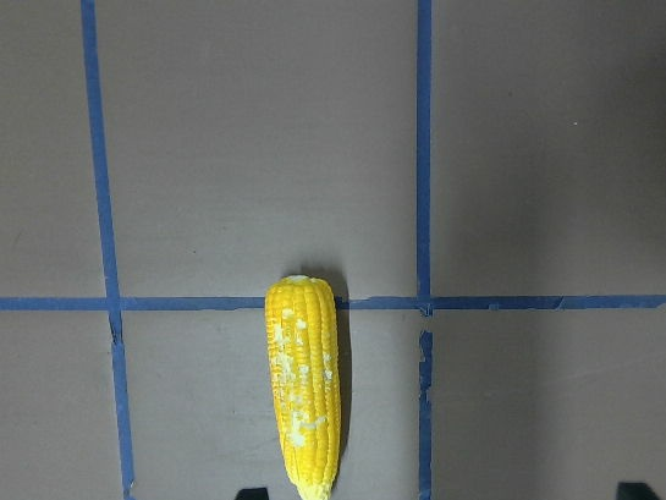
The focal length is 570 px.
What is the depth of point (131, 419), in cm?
45.1
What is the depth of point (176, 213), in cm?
42.4
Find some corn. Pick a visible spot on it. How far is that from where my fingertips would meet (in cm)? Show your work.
Where the fingertips would meet: pixel (438, 498), depth ≈ 16.0 cm
Corn: pixel (300, 302), depth ≈ 38.6 cm
Forward = object depth - fingertip depth = 38.6 - 16.0 = 22.6 cm
Right of the fingertips ≈ -7.7 cm
Down from the fingertips ≈ -5.3 cm
Straight-line distance = sqrt(forward^2 + right^2 + down^2) = sqrt(22.6^2 + (-7.7)^2 + (-5.3)^2) = 24.5 cm
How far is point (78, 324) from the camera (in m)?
0.438
